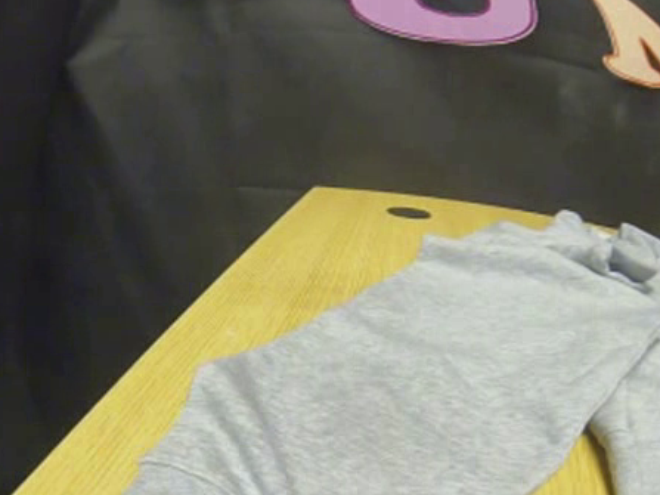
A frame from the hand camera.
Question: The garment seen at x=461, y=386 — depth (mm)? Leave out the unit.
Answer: 208

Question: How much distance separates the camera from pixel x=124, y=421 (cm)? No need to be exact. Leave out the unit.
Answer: 17

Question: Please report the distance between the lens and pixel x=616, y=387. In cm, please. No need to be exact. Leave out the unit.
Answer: 20

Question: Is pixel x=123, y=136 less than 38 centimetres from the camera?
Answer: No.

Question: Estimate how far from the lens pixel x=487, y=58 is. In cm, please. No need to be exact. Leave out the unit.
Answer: 63

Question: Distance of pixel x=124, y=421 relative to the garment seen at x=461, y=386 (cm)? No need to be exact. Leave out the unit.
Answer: 16

